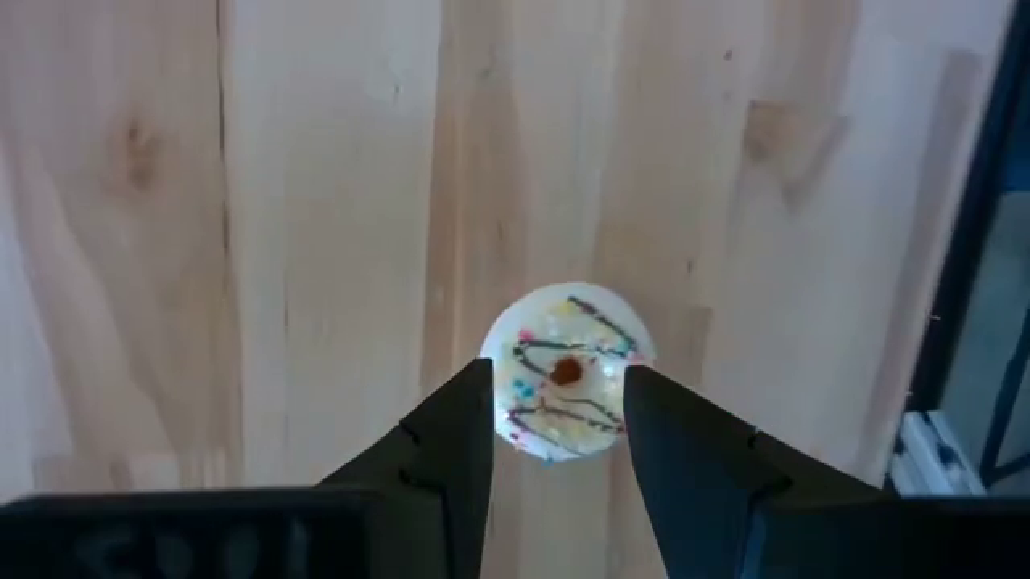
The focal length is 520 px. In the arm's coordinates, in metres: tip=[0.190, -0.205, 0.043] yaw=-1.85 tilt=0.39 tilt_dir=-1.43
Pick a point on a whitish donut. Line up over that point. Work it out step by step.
Whitish donut: at (552, 415)
Spot straight below the gripper: (531, 357)
Error right in the picture ~ 0.005 m
Error up in the picture ~ -0.015 m
Picture right, in the arm's axes = (cos(yaw), sin(yaw)) = (cos(-1.85), sin(-1.85)) = (-0.276, -0.961)
Picture up, in the arm's axes = (-sin(yaw), cos(yaw)) = (0.961, -0.276)
Move = error right * picture right + error up * picture up = 0.005 * (-0.276, -0.961) + (-0.015) * (0.961, -0.276) = (-0.016, -0.001) m
New position = tip + move = (0.190, -0.205) + (-0.016, -0.001) = (0.174, -0.206) m
Distance to move = sqrt((-0.016)**2 + (-0.001)**2) = 0.016 m
Lined up before moving (within 0.02 m)? 0.016 < 0.02, so yes
